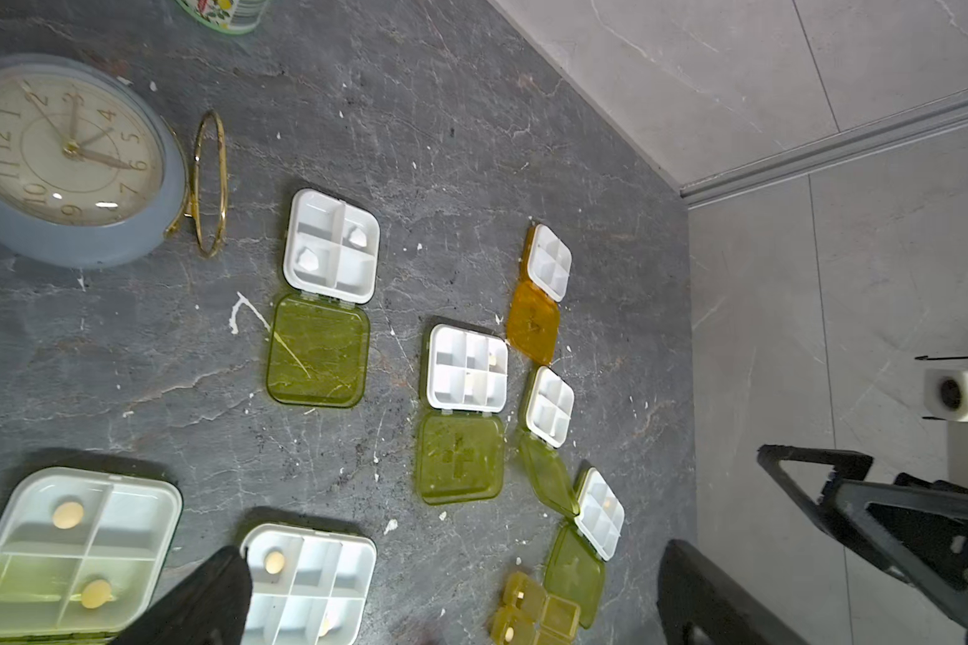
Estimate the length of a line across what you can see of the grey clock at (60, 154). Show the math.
Physical size ≈ 8.4 cm
Opposite edges: (7, 246), (107, 75)
Size in the image = √((107 − 7)² + (246 − 75)²) = 198 px
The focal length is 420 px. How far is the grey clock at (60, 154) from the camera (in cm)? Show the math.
Depth = focal length × physical size ÷ size in the image = 420 × 8.4 ÷ 198 = 17.8 cm
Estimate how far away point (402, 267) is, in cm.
35.4
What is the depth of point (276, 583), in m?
0.260
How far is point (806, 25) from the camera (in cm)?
50.6
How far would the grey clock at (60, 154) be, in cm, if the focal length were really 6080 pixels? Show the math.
Depth = focal length × physical size ÷ size in the image = 6080 × 8.4 ÷ 198 = 257.9 cm
